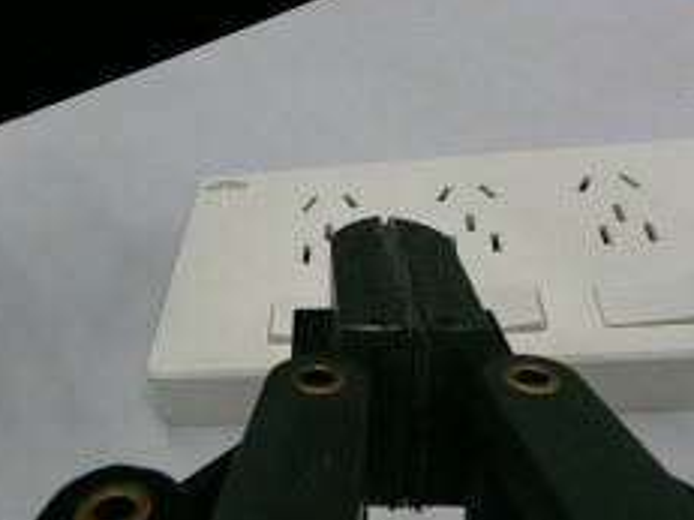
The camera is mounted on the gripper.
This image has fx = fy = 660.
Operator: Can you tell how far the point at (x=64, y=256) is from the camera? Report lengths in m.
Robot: 0.250m
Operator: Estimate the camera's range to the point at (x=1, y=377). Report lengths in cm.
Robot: 21.2cm
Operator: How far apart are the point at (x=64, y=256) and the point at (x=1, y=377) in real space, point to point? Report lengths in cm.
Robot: 5.5cm
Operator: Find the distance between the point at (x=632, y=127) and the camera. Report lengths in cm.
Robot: 26.4cm
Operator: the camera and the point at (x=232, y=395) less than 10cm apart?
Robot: no
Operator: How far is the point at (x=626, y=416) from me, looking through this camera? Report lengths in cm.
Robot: 17.8cm
